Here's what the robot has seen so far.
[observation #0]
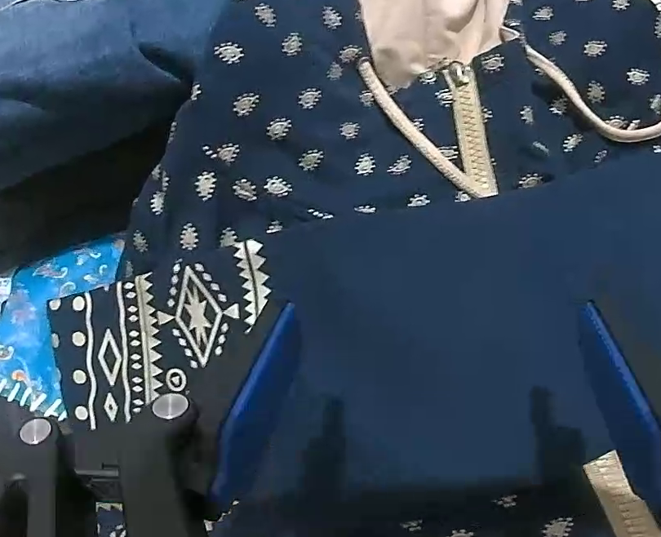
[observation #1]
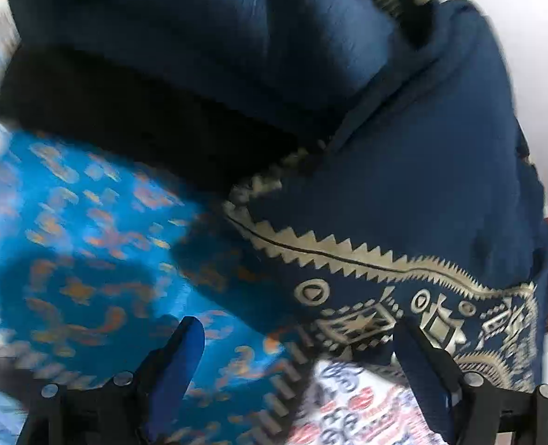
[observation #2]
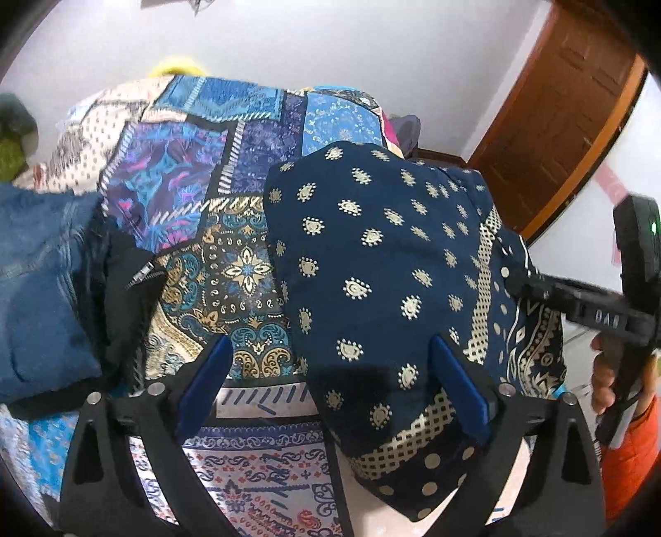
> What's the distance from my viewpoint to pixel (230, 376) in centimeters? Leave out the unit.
16.9
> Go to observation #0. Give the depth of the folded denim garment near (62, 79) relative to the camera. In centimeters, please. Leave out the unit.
19.8
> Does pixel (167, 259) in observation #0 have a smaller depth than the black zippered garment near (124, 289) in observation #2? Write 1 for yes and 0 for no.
0
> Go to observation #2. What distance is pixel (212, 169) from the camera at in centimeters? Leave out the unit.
25.4
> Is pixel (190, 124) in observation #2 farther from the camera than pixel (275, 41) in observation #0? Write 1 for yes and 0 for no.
1
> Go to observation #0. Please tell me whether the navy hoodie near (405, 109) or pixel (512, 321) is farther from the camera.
navy hoodie near (405, 109)
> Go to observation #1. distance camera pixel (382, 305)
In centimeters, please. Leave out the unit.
10.8
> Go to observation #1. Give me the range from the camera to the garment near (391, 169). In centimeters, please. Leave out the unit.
8.9
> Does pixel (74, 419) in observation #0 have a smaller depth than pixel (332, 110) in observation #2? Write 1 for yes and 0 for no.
1
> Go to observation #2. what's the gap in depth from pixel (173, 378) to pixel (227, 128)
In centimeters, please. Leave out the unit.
28.0
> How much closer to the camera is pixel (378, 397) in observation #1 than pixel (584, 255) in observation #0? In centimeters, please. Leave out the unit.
6.1
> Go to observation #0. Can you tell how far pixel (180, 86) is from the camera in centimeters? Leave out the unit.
21.7
